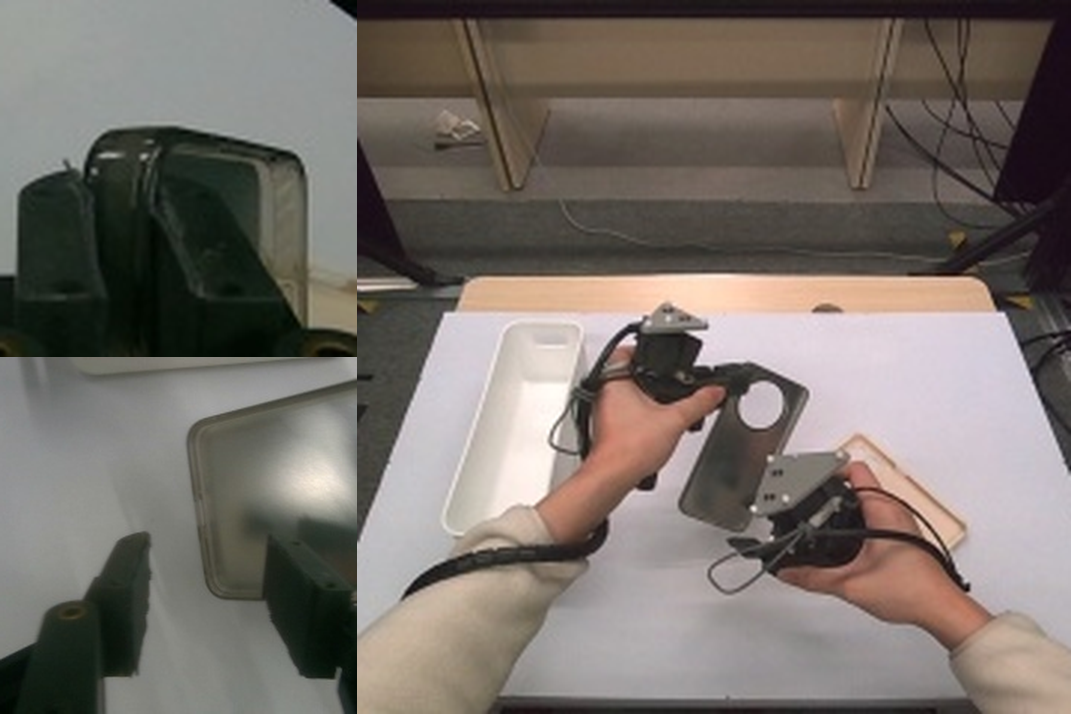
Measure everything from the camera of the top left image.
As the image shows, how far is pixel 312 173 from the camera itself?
38.1 cm

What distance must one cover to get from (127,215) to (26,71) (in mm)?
269

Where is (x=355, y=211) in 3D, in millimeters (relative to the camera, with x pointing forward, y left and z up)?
(374, -81, -16)

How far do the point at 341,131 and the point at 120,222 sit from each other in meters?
0.318

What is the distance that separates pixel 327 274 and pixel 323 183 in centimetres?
6.0

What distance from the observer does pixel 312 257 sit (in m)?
0.345

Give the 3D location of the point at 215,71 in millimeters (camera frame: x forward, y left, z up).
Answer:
(411, -18, 56)

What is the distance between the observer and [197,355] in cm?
7.9

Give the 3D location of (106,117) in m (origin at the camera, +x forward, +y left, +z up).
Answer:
(0.359, 0.035, 0.029)

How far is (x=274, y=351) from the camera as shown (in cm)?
7.4

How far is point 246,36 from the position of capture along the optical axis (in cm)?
44.1

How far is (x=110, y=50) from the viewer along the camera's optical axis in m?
0.393

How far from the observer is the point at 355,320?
326 millimetres

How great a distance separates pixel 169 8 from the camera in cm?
43.4

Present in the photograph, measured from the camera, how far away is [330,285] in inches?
13.14
